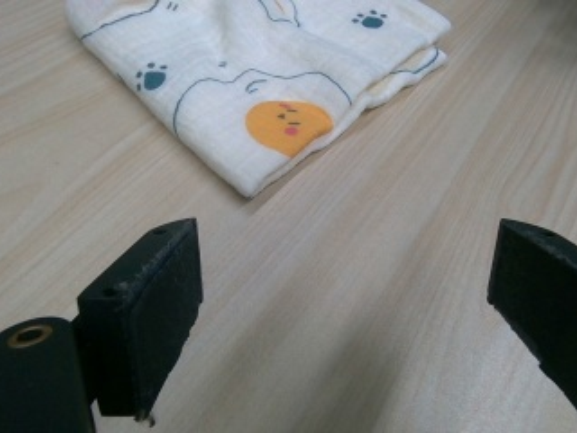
From this vantage point, how far off is the point at (235, 365) (centimeters)? No need to be exact. Format: JSON
Answer:
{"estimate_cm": 12}
How far is the point at (9, 181) from the point at (379, 304) (centimeters)? No need to be exact. Format: JSON
Answer:
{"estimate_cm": 15}
How far is the point at (379, 304) from me, looking through this camera (centimeters)? No need to be exact. Format: JSON
Answer:
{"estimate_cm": 14}
